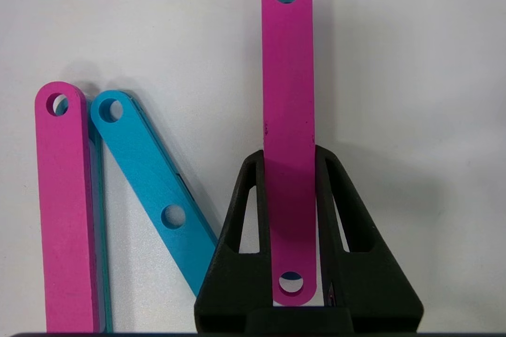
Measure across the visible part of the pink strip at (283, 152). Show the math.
Physical size: about 1.9 cm
Opposite edges: (264, 153), (315, 152)
Size in the image = sqrt((315 - 264)^2 + (153 - 152)^2) = 51 px
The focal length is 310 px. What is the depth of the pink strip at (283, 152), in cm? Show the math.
Distance = focal length * physical size / size in the image = 310 * 1.9 / 51 = 11.5 cm
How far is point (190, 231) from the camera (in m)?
0.123
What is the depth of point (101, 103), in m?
0.126
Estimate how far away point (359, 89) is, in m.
0.127
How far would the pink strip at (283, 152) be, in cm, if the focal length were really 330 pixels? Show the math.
Distance = focal length * physical size / size in the image = 330 * 1.9 / 51 = 12.3 cm
